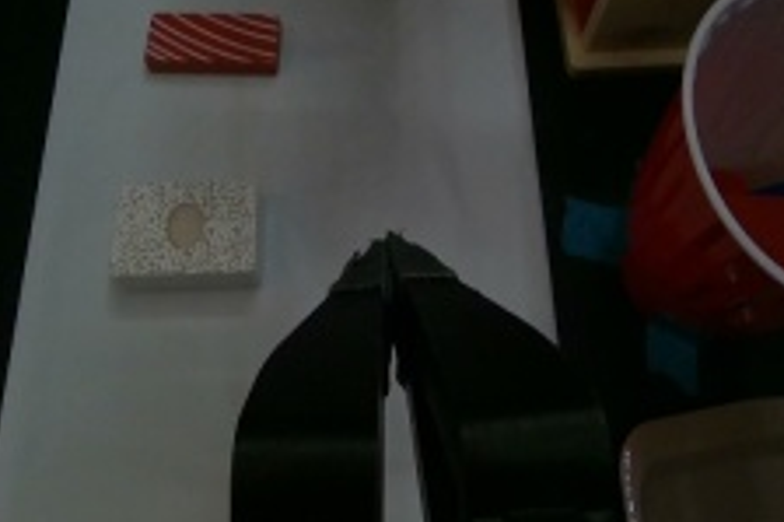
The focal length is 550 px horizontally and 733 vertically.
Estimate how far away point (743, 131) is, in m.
0.253
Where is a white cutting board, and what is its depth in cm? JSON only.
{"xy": [400, 99], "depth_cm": 30.5}
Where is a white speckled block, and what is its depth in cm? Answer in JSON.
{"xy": [169, 232], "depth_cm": 26.0}
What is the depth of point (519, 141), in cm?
29.8
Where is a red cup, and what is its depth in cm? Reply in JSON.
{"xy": [740, 106], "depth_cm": 24.4}
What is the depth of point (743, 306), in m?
0.199
